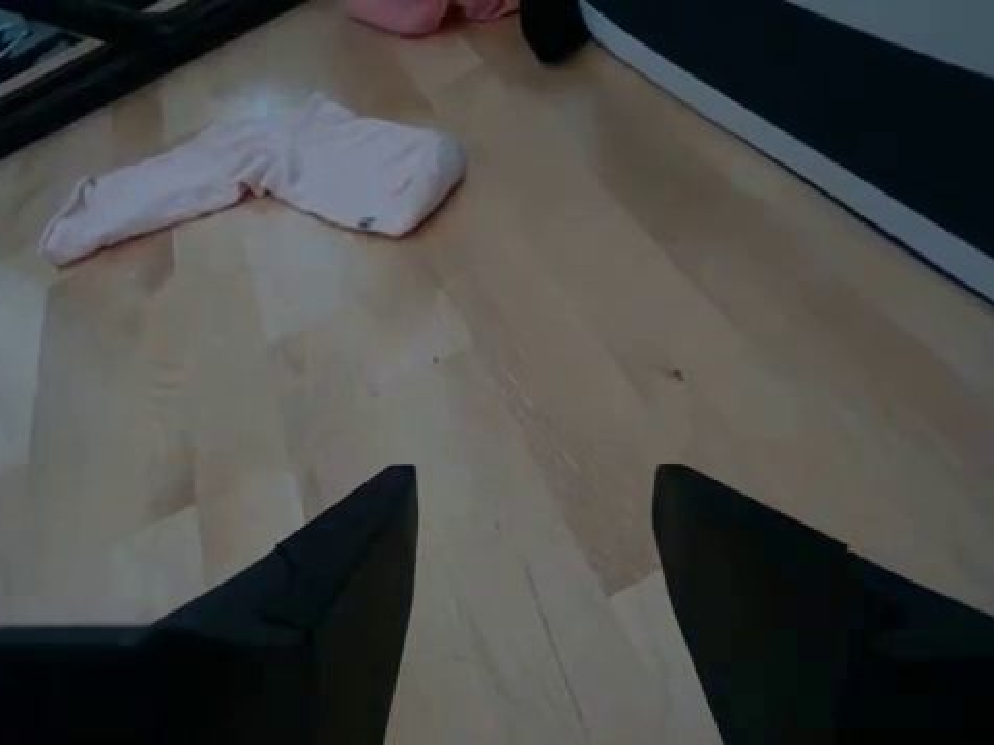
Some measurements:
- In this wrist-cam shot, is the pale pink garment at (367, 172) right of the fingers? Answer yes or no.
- no
